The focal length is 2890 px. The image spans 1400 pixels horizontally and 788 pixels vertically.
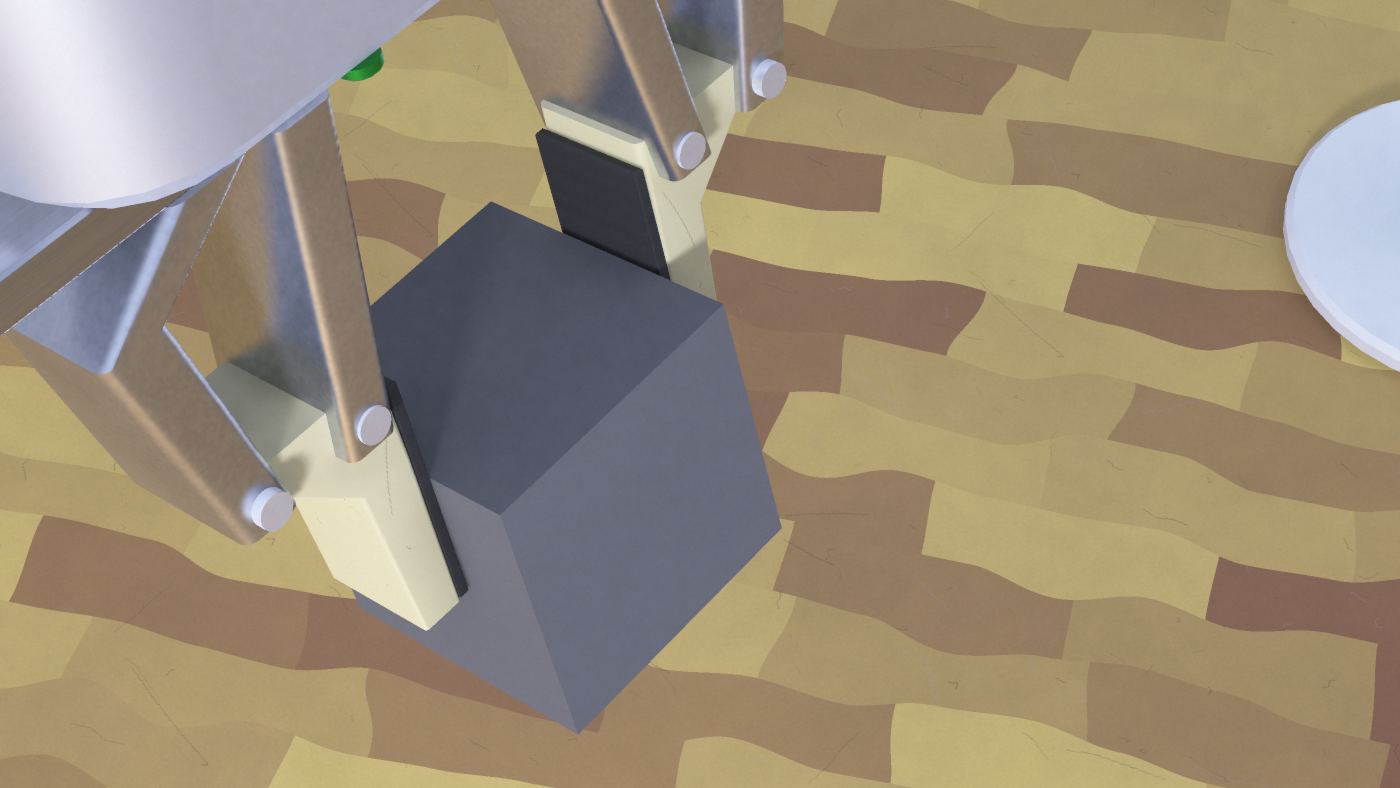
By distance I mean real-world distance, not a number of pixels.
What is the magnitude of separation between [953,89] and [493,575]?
1.837ft

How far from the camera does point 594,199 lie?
0.347m

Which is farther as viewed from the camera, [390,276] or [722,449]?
[390,276]

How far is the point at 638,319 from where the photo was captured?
0.341 m

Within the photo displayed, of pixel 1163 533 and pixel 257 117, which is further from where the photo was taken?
pixel 1163 533

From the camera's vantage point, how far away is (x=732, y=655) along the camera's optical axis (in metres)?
0.744

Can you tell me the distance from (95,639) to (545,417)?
441mm

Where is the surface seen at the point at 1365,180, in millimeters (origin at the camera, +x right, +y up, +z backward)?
(193, 62, -839)

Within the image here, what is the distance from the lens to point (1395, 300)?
2.656 ft

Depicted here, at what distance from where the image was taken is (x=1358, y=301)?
809mm

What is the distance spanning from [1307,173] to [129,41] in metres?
0.627

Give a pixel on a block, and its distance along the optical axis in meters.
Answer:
(571, 456), 0.329 meters

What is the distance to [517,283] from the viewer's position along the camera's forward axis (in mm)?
350

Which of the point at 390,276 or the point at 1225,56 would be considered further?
the point at 1225,56

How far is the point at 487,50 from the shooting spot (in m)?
0.885

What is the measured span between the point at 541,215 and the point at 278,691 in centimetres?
17.6

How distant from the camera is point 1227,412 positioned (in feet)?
2.606

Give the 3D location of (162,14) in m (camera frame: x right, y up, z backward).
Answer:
(-0.048, 0.034, -0.258)
